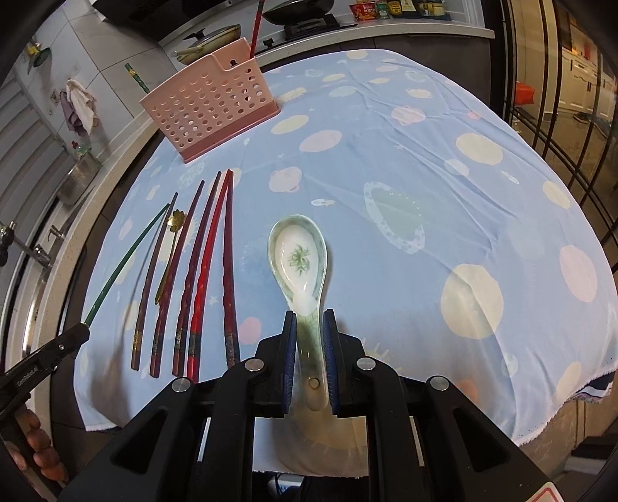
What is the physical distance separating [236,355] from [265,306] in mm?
39

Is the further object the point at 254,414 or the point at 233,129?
the point at 233,129

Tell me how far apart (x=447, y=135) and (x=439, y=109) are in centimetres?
6.5

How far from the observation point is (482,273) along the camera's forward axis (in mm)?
123

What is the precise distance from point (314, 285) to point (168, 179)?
34.6cm

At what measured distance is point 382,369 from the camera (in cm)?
7.0

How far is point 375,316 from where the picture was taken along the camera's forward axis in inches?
5.26

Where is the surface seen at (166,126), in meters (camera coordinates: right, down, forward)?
(-0.229, -0.212, 0.286)

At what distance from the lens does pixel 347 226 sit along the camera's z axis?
0.173 metres

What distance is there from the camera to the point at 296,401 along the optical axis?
4.77 inches

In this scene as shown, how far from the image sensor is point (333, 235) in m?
0.173

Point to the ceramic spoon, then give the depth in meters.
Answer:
(299, 258), 0.150 meters

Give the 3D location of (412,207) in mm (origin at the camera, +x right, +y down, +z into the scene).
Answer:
(75, -38, 163)

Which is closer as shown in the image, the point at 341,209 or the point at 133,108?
the point at 341,209

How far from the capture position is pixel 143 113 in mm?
683

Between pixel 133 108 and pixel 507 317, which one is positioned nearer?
pixel 507 317

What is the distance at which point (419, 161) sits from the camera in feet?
0.606

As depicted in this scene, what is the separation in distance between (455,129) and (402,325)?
21.9 cm
